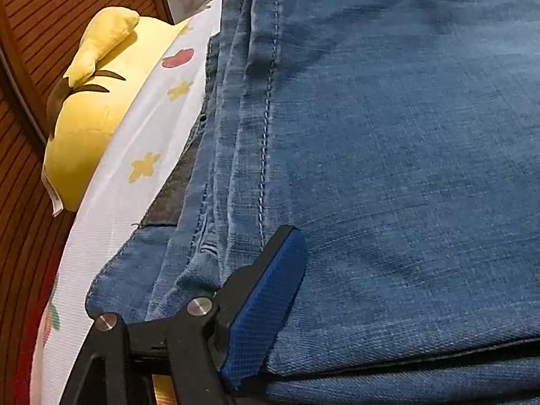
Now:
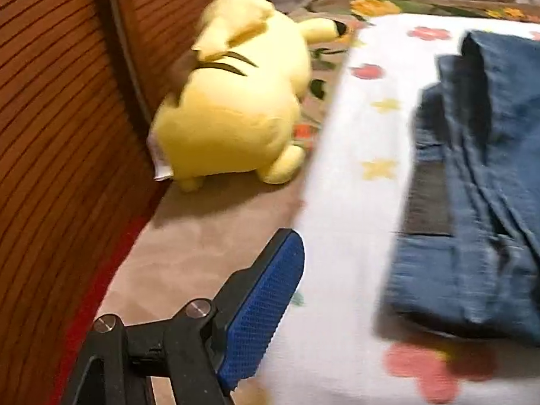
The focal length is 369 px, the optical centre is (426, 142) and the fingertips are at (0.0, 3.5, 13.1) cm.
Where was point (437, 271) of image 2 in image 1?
[142, 272]
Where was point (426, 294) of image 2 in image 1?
[114, 299]
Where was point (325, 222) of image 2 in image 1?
[85, 235]
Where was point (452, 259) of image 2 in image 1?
[163, 256]
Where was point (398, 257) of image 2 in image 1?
[117, 254]
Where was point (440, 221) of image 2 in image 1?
[176, 207]
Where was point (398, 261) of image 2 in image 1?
[114, 259]
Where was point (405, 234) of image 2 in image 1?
[141, 226]
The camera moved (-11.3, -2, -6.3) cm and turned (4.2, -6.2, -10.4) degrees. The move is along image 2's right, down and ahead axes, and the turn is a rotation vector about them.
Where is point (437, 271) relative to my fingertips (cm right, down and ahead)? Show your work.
In image 1: (142, 272)
Lens distortion: too large to triangulate
Depth by eye ≈ 16.9 cm
Right of the camera ≈ 0.5 cm
Down from the camera ≈ 6.2 cm
From the fingertips = (right, down, depth) - fingertips = (0.5, 6.2, 16.9) - (0.0, 3.5, 13.1) = (0.5, 2.7, 3.8) cm
Is that point where the fingertips would close? no
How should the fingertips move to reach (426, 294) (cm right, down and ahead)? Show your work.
In image 1: (114, 299)
Lens distortion: too large to triangulate
Depth by eye ≈ 15.8 cm
Right of the camera ≈ 0.0 cm
Down from the camera ≈ 6.9 cm
From the fingertips = (right, down, depth) - fingertips = (0.0, 6.9, 15.8) - (0.0, 3.5, 13.1) = (0.0, 3.4, 2.7) cm
Is that point where the fingertips would close? no
